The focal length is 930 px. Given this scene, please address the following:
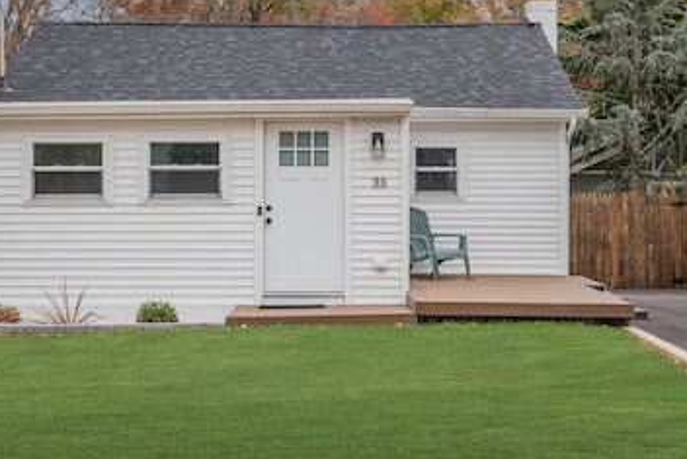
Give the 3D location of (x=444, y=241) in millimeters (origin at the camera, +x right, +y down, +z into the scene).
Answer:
(1510, 172, 14197)

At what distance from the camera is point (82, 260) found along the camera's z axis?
1167 cm

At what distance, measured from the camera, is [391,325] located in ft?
34.6

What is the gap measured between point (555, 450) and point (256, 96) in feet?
28.4

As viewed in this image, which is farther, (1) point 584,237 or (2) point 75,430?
(1) point 584,237

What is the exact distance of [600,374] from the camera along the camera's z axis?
24.6 ft

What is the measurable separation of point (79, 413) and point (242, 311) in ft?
15.9

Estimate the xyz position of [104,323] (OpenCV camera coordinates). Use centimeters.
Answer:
(-295, 115, 1142)

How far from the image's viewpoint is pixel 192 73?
13.9m

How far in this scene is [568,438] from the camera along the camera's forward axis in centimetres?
546

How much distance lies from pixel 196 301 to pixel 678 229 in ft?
31.8

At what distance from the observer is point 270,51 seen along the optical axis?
49.4ft

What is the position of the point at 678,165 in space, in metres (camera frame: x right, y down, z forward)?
(8.72, -1.70, 24.76)

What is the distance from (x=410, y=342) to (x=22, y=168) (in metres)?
5.61

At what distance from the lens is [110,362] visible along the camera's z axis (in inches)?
330

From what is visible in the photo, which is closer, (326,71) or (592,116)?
(326,71)

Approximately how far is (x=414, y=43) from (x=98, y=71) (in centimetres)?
540

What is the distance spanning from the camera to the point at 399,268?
1135cm

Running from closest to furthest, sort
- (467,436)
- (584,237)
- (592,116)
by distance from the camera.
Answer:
(467,436) < (584,237) < (592,116)

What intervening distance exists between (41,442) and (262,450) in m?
1.30

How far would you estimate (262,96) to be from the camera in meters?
13.0

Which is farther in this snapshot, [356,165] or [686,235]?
[686,235]

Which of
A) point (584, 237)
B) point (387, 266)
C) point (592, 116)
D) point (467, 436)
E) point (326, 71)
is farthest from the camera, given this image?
point (592, 116)
